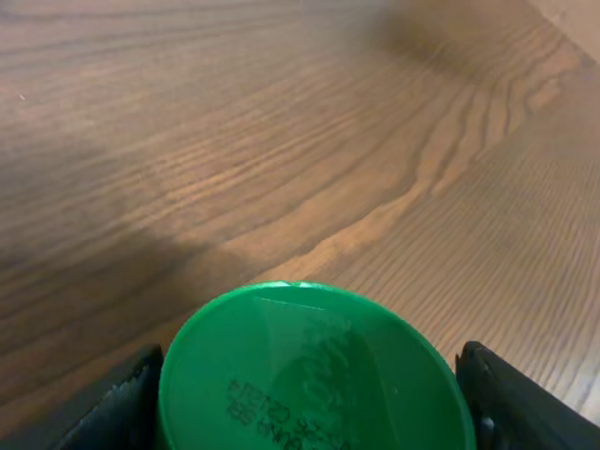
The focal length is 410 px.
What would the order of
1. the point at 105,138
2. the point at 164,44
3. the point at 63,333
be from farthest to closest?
the point at 164,44
the point at 105,138
the point at 63,333

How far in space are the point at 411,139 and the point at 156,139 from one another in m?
0.20

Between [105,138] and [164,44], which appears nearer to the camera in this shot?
[105,138]

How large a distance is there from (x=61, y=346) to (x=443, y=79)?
0.39 m

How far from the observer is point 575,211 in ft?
1.20

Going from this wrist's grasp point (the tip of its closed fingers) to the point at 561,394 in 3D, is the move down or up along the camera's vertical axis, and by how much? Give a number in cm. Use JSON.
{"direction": "down", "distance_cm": 7.2}

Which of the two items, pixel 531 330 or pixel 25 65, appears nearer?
pixel 25 65

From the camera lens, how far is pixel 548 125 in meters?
0.43

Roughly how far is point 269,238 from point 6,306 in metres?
0.12

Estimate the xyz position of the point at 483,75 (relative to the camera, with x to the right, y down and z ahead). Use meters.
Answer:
(0.199, -0.162, 0.437)

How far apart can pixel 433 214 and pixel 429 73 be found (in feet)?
0.58

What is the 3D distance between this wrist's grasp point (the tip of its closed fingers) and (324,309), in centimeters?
1.8

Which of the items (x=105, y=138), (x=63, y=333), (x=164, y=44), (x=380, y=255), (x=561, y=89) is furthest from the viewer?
(x=561, y=89)

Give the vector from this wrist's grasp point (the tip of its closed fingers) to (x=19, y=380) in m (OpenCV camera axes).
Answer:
(-0.107, 0.026, 0.059)

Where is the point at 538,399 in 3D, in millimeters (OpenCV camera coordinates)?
(39, 29, 66)

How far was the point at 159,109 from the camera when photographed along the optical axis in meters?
0.25

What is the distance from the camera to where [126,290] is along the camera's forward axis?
0.19 m

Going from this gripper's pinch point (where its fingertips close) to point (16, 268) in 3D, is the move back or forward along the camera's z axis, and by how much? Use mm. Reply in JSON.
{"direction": "forward", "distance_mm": 79}

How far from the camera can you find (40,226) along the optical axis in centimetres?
18.6

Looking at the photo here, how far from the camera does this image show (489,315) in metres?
0.26

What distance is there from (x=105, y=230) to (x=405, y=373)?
15.9cm

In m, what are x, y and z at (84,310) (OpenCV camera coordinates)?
(-0.093, 0.037, 0.175)

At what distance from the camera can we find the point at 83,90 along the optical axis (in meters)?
0.23

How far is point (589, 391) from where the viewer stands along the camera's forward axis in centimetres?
25.9

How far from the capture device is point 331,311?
107 mm

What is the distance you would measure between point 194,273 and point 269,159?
0.09 m
